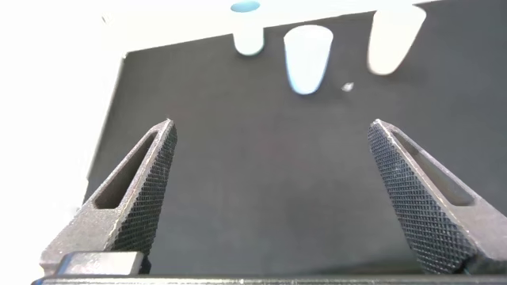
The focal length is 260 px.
From this photo, how wide is the cup at pixel 309,39?
(A) 0.07 m
(B) 0.13 m
(C) 0.25 m
(A)

What depth does the camera see the cup at pixel 309,39 at?
(A) 0.13 m
(B) 0.30 m
(C) 0.20 m
(D) 0.46 m
(D)

how long is the cup at pixel 309,39
(A) 0.44 m
(B) 0.12 m
(C) 0.28 m
(D) 0.18 m
(B)

